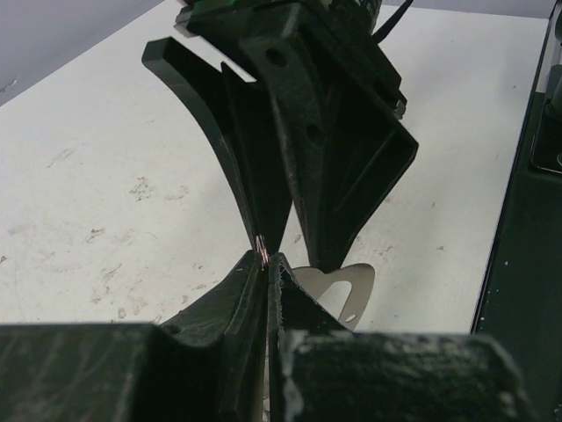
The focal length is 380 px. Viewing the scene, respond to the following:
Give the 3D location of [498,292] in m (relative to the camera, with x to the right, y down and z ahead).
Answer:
(0.171, 0.064, 0.296)

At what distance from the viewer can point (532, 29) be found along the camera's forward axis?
1.798 feet

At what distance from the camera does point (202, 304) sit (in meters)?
0.091

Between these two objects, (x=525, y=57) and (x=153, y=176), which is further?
(x=525, y=57)

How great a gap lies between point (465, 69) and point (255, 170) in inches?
17.13

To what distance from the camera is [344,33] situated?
121 mm

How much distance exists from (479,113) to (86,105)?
1.734 ft

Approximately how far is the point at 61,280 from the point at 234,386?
1.153 ft

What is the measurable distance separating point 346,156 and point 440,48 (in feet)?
1.597

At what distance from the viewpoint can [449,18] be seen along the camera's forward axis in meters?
0.600

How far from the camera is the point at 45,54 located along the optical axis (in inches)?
26.23

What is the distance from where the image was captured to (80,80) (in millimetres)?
606

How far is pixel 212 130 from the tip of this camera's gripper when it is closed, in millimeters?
71

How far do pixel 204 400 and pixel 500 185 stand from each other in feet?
1.268

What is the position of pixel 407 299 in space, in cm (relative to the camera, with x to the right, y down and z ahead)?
(10.0, 7.0, 30.2)

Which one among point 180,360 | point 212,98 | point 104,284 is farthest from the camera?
point 104,284

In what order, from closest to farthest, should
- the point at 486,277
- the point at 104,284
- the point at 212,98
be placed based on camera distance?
the point at 212,98
the point at 486,277
the point at 104,284

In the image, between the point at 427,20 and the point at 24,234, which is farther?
the point at 427,20

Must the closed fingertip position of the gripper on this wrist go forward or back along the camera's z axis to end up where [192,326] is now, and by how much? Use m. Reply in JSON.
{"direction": "back", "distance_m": 0.073}

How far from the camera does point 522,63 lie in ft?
1.621

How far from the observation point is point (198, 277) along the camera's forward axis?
1.109 ft

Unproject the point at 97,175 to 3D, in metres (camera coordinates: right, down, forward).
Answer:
(-0.217, -0.042, 0.447)

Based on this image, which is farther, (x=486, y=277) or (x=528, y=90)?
(x=528, y=90)

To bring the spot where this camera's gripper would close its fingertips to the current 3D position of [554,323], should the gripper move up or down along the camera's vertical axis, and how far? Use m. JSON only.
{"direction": "down", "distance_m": 0.064}

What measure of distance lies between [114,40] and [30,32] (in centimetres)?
13.2

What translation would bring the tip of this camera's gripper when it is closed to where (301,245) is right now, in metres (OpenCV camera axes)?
(0.024, 0.013, 0.198)

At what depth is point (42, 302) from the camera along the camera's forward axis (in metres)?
0.340
